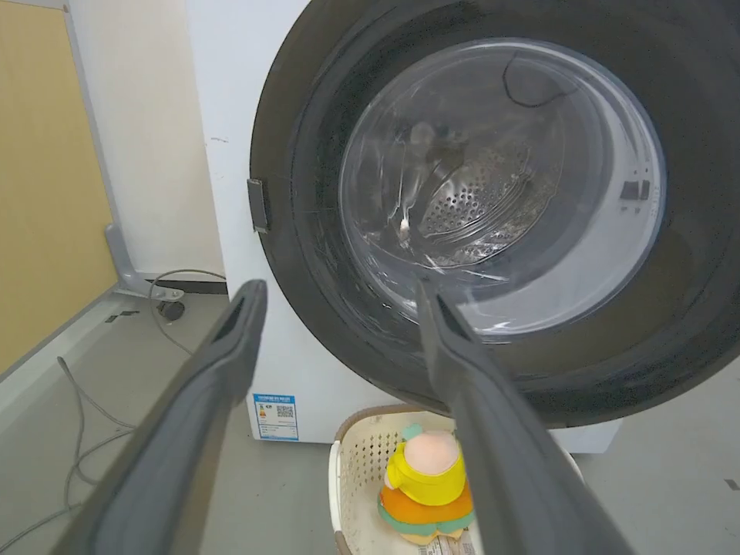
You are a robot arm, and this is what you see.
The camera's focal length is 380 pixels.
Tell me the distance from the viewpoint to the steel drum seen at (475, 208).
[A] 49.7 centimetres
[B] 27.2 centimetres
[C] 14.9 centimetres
[A] 49.7 centimetres

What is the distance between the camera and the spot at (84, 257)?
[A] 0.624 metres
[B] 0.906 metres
[B] 0.906 metres

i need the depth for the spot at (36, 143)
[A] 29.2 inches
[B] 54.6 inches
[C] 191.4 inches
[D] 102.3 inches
[A] 29.2 inches

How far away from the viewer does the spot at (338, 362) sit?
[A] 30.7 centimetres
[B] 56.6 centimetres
[B] 56.6 centimetres

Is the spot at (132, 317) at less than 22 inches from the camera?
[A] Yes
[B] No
[B] No

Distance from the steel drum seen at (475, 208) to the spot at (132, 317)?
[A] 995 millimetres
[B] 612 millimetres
[A] 995 millimetres

